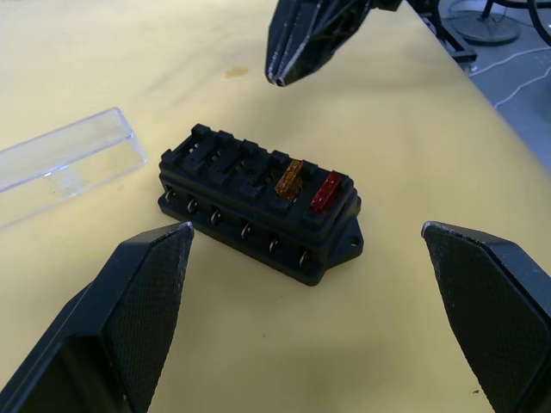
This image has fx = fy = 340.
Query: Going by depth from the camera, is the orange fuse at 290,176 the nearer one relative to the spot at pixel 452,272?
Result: No
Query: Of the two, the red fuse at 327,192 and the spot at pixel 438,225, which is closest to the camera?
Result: The spot at pixel 438,225
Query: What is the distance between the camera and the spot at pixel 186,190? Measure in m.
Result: 0.168 m
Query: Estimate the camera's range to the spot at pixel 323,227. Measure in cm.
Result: 13.5 cm
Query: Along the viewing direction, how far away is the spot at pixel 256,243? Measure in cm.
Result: 15.7 cm
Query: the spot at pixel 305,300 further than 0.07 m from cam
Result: Yes
